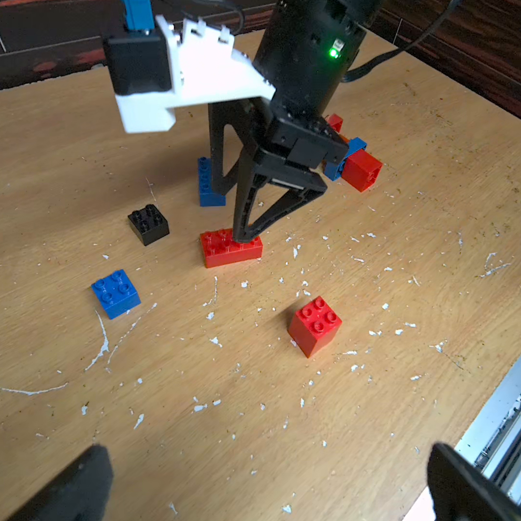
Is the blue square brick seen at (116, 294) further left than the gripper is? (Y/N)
Y.

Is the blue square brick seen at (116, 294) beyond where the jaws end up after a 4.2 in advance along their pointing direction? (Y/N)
Y.

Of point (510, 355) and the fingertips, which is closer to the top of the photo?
Point (510, 355).

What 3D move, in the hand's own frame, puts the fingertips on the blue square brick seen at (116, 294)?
5.2 in left / 2.5 in down / 7.9 in forward.

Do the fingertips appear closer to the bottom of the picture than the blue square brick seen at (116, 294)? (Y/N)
Y.

